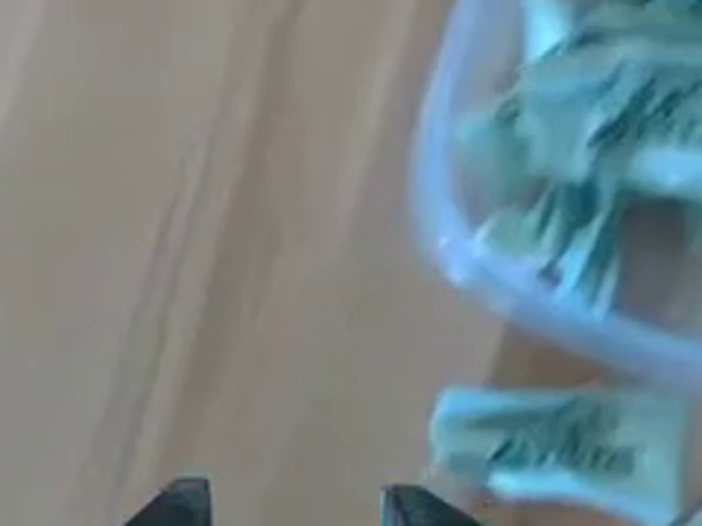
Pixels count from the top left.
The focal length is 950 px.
Q1. How much distance separates the camera from the spot at (557, 255)? (Unit: cm) Round it.
A1. 22

Q2. Find the distance between the spot at (223, 433) and the camera. (Unit: cm) Round it.
A2. 23

Q3. Between the spot at (247, 77) and the spot at (557, 255), how far is it? (Unit: cm) Round it.
A3. 9

Q4. What depth would a depth sensor at the camera report for the spot at (577, 486)? (Unit: cm) Round it.
A4. 23

